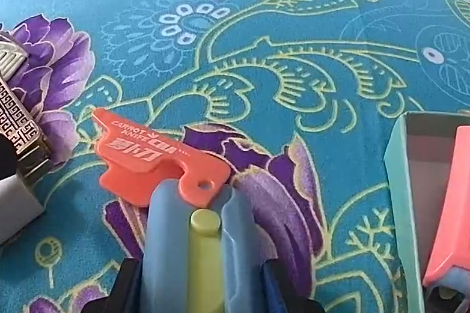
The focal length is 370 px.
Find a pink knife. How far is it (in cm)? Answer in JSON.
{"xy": [464, 200], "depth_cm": 9.6}
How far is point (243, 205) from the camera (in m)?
0.13
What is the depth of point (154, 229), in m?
0.12
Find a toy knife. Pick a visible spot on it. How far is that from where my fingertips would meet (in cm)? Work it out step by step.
Where the fingertips would meet: at (201, 276), depth: about 12.9 cm
Toy knife: at (193, 277), depth: about 10.9 cm
Forward = object depth - fingertip depth = 10.9 - 12.9 = -2.0 cm
Right of the fingertips: about -0.3 cm
Down from the fingertips: about -0.5 cm
Total distance = sqrt(forward^2 + right^2 + down^2) = sqrt((-2.0)^2 + (-0.3)^2 + (-0.5)^2) = 2.1 cm
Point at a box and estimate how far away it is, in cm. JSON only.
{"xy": [402, 194], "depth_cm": 12.2}
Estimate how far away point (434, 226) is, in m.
0.13
